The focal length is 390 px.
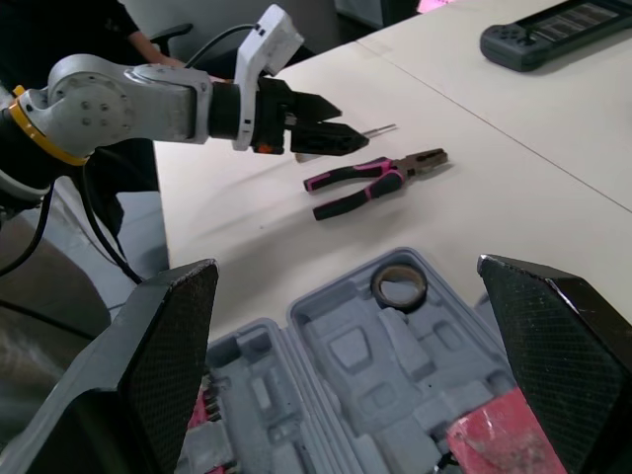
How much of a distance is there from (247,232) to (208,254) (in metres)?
0.05

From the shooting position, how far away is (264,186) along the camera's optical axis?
472 mm

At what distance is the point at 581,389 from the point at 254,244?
0.36 m

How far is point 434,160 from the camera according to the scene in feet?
1.35

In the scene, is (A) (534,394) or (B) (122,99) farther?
(B) (122,99)

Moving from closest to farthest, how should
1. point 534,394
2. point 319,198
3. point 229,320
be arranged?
point 534,394 < point 229,320 < point 319,198

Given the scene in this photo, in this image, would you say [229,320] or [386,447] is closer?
[386,447]

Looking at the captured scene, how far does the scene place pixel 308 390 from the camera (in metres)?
0.27

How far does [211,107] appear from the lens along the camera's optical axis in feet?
1.06

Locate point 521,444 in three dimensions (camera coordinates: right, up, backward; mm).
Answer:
(114, -116, -214)

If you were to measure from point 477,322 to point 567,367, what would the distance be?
21.4 centimetres

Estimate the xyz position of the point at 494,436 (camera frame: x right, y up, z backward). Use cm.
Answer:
(10.1, -11.5, -21.9)

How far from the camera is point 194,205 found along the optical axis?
1.571 ft

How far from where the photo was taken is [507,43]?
0.50m

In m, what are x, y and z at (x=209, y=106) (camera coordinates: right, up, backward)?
(-0.090, 0.109, -0.321)

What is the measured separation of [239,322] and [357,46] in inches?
22.45

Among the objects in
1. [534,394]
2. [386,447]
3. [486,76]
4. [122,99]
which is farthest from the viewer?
[486,76]

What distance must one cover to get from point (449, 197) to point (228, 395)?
271 mm

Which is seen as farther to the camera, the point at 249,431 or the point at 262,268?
the point at 262,268

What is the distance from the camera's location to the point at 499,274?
0.307 ft

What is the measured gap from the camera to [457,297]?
287 mm

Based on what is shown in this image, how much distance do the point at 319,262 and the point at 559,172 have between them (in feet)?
0.82

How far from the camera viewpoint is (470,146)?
16.99 inches
